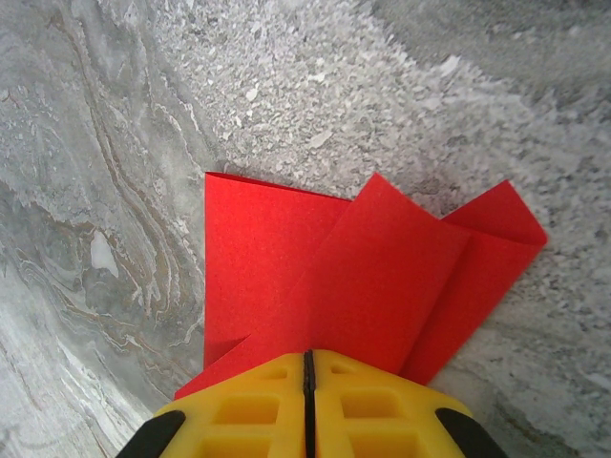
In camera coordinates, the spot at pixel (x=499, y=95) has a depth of 0.062 metres.
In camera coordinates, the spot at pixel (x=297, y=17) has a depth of 0.081 metres.
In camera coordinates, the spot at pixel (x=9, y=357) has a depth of 0.259 metres.
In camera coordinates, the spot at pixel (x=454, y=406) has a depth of 0.064 metres.
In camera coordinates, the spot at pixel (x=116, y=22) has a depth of 0.119 metres.
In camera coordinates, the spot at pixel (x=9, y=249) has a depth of 0.220 metres.
